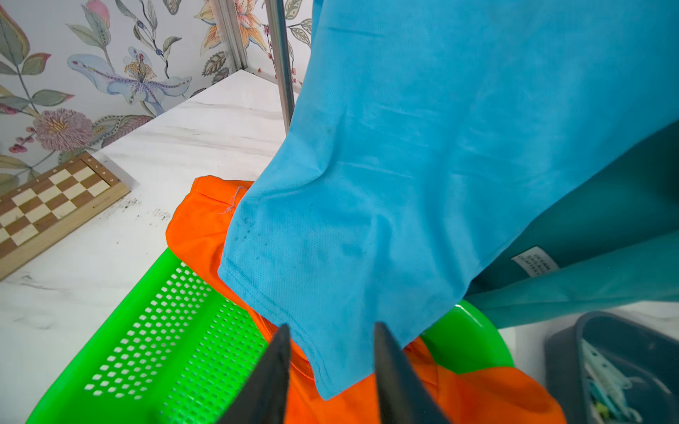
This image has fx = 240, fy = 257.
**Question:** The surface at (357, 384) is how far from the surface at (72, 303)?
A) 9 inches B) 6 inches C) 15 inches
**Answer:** C

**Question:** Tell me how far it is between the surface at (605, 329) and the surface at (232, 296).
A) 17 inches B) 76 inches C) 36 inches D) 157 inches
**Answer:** A

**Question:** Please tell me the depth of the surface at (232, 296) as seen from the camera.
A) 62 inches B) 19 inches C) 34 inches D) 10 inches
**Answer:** D

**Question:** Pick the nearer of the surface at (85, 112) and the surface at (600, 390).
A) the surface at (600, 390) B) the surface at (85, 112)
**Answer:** A

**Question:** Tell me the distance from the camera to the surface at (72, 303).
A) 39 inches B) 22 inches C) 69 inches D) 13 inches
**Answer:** D

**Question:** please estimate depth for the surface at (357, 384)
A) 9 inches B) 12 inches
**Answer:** A

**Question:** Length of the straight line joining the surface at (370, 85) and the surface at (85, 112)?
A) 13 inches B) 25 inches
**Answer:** B

